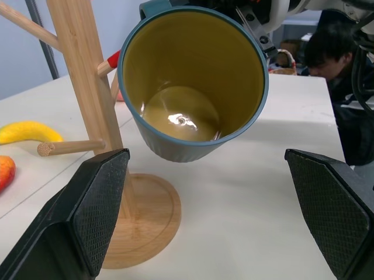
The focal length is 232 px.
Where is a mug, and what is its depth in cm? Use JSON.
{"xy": [193, 82], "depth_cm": 18.4}
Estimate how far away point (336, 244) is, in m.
0.068
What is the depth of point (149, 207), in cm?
26.6
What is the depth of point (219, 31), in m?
0.142
